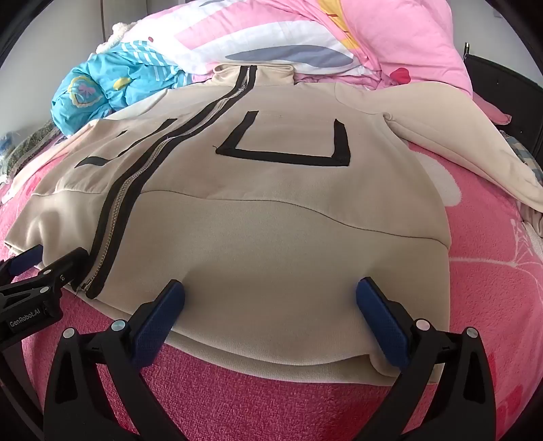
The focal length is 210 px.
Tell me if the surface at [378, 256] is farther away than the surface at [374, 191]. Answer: nope
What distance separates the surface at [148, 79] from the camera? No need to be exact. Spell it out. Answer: thirty-two centimetres
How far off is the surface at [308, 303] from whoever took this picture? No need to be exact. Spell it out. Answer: eight centimetres
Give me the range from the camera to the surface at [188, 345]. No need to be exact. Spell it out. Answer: eight centimetres
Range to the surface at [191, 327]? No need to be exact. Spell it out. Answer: eight centimetres
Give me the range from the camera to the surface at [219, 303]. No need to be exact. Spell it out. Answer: eight centimetres
